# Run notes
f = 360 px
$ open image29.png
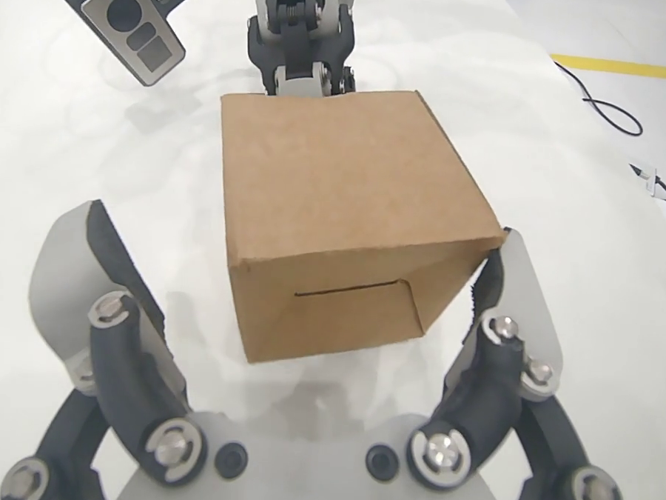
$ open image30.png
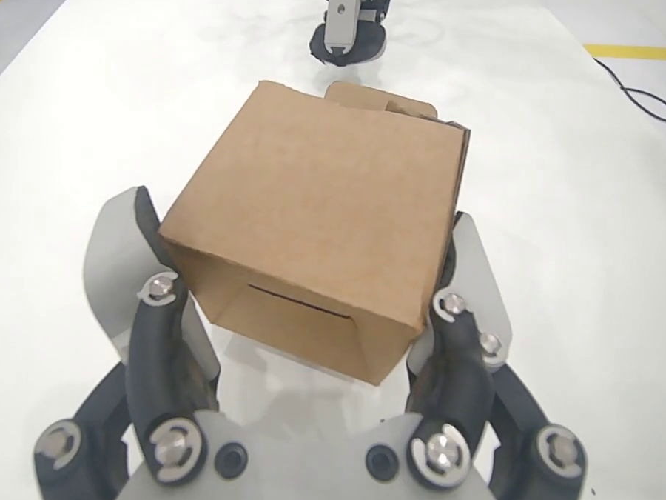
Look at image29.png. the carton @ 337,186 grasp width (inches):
3.1
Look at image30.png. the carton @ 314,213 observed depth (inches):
4.0
